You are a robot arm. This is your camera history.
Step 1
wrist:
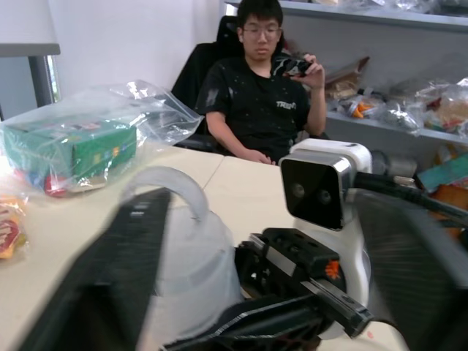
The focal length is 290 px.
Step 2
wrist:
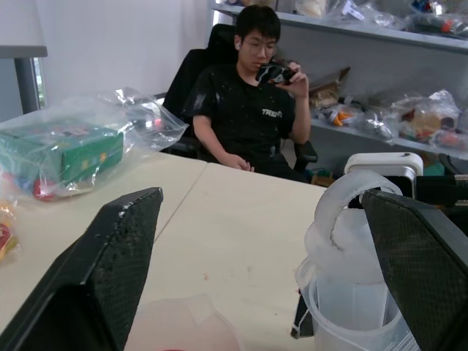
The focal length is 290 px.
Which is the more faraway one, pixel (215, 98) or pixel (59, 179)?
pixel (215, 98)
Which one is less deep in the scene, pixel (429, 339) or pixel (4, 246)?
pixel (429, 339)
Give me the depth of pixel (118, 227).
66 mm
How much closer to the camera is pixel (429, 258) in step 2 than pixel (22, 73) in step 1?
740 mm
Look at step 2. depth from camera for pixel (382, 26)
1309 mm
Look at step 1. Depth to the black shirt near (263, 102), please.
1082 mm
